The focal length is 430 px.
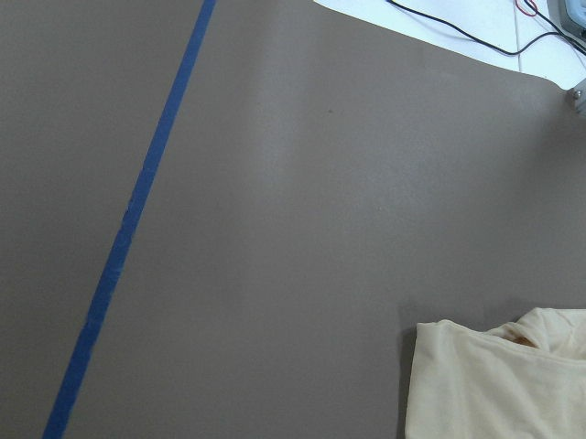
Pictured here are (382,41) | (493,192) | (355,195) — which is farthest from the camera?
(382,41)

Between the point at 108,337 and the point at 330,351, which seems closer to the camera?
the point at 108,337

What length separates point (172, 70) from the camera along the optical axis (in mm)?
325

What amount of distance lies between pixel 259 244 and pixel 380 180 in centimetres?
11.3

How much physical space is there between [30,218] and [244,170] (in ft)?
0.456

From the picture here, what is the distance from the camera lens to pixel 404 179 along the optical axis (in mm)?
343

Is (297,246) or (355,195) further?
(355,195)

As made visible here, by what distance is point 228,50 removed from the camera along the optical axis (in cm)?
34.6

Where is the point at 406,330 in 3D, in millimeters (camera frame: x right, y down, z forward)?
(79, 76, 296)

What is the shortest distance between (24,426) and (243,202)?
17.8cm

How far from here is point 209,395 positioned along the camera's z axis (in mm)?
247

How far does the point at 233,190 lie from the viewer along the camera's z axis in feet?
0.986

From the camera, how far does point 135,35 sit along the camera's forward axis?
328mm

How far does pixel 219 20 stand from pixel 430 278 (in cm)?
26.9

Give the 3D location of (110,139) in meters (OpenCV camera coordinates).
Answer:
(-0.125, -0.057, 0.291)

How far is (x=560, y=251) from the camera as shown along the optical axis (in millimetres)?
357

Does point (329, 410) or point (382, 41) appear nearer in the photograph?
point (329, 410)

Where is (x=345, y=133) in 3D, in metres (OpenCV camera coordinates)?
(0.042, -0.071, 0.345)

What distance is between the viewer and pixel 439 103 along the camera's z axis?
384 millimetres

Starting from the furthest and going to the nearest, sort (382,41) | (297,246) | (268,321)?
1. (382,41)
2. (297,246)
3. (268,321)

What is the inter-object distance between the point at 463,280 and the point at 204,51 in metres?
0.269

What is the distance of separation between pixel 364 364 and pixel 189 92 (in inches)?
9.14

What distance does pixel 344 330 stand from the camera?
0.929 feet
